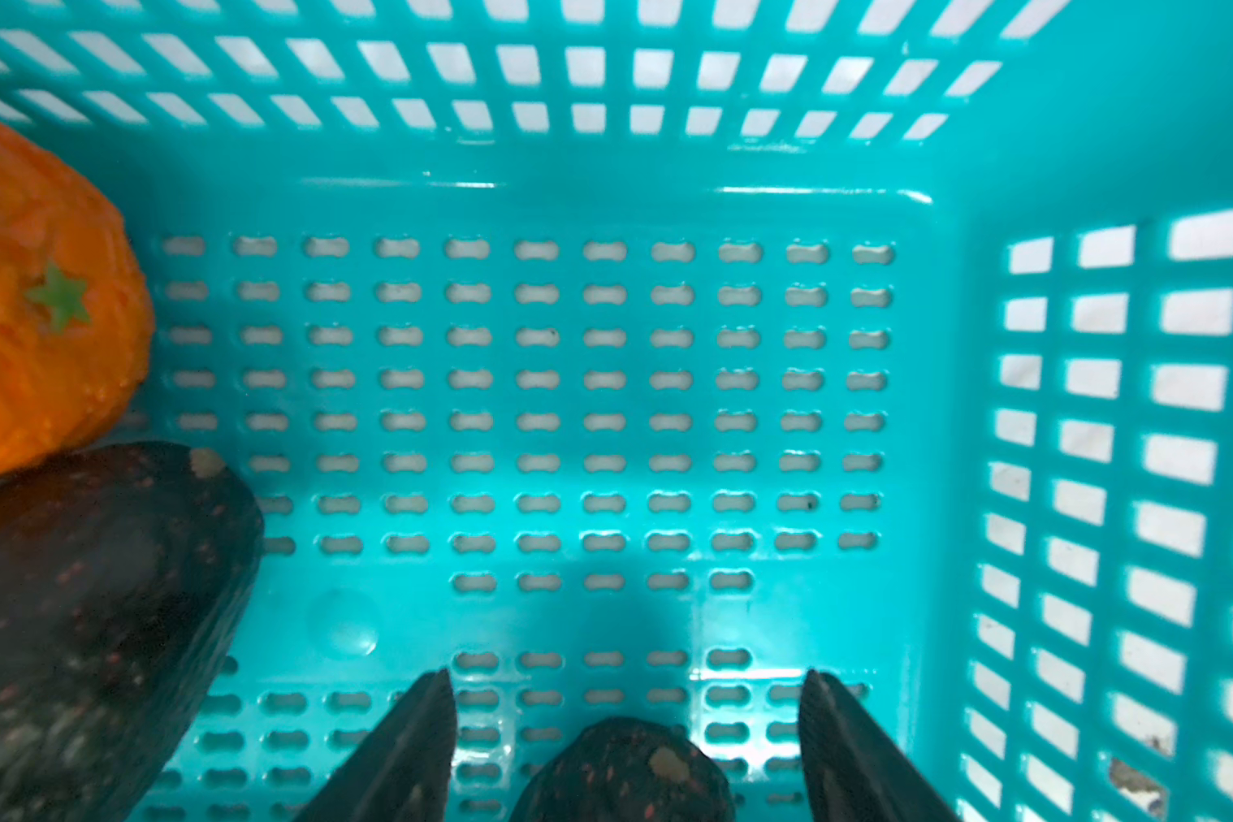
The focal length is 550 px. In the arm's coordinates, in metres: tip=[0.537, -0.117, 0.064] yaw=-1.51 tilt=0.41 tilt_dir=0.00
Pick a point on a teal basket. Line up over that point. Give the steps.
Teal basket: pixel (963, 168)
Spot straight below the gripper: (623, 613)
Error right in the image ≈ 0.069 m
Error up in the image ≈ 0.093 m
Image right, in the arm's axes = (cos(yaw), sin(yaw)) = (cos(-1.51), sin(-1.51)) = (0.061, -0.998)
Image up, in the arm's axes = (-sin(yaw), cos(yaw)) = (0.998, 0.061)
Move = error right * image right + error up * image up = 0.069 * (0.061, -0.998) + 0.093 * (0.998, 0.061) = (0.097, -0.063) m
Target = tip + move = (0.537, -0.117) + (0.097, -0.063) = (0.634, -0.180) m
Length of the move = sqrt(0.097^2 + (-0.063)^2) = 0.116 m
Lined up to begin with (within 0.02 m)? 0.116 >= 0.02, so no
